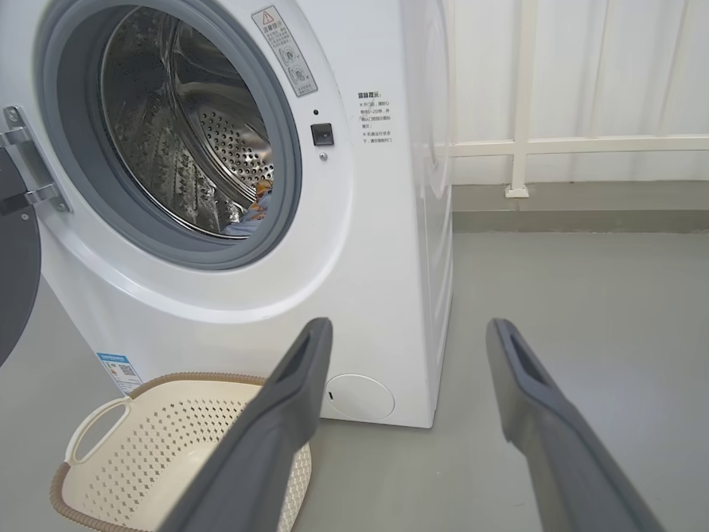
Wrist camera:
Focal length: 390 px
**Range to the spot at <165, 197>? Tell me briefly.**
Around 60.9 cm.

**Which one is deeper in the image, the spot at <159, 123> or the white rail @ <643, 146>? Tell me briefly.**
The white rail @ <643, 146> is the farther one.

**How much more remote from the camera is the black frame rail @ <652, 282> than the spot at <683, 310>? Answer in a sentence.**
I don't see any black frame rail in this image.

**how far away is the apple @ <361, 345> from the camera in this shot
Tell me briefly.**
I can't spot any apple.

